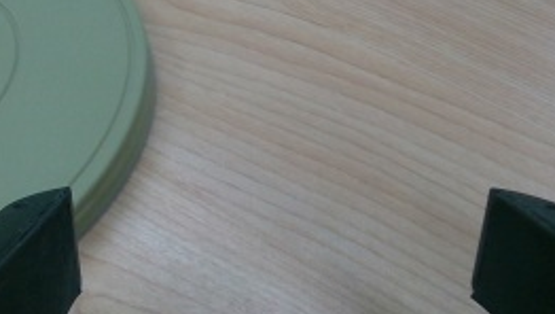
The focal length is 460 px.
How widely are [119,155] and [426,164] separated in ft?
0.32

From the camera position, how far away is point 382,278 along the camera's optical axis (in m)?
0.13

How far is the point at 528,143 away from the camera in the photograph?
16.3 centimetres

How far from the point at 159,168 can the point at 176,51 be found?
4.9cm

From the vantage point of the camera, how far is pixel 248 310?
119 mm

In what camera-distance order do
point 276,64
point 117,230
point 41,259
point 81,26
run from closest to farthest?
1. point 41,259
2. point 117,230
3. point 81,26
4. point 276,64

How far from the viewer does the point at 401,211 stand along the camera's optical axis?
0.14 meters

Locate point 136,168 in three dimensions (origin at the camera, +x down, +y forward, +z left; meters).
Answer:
(0.004, 0.138, 0.043)

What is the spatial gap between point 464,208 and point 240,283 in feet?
0.24

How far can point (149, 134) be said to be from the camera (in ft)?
0.48

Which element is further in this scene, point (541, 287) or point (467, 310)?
point (467, 310)

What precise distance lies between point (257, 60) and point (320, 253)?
0.246 feet

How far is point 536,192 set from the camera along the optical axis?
0.15m

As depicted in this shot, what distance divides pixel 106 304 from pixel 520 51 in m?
0.17

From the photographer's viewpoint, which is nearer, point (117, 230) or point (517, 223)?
point (517, 223)

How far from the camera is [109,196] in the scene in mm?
128

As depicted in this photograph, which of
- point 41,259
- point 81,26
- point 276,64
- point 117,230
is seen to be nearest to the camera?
point 41,259

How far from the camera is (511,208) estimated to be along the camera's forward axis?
8.5 centimetres

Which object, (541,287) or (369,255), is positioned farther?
(369,255)

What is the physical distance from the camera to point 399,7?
194 mm

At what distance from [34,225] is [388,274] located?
95 millimetres

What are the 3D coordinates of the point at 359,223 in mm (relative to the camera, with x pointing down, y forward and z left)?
(20, 138, -24)

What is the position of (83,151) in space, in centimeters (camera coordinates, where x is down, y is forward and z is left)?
(-0.1, 12.3, 5.4)
